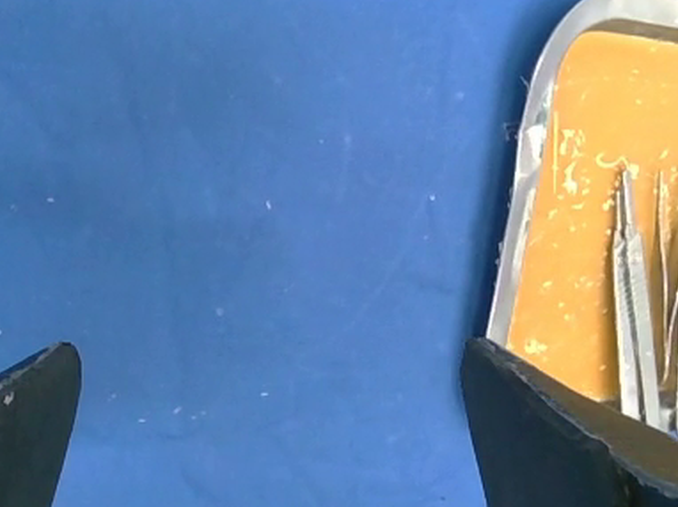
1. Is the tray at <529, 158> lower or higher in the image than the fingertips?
higher
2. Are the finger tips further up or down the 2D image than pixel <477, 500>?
up
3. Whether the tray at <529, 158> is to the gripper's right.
yes
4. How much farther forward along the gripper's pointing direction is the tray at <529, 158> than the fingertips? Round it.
10 cm
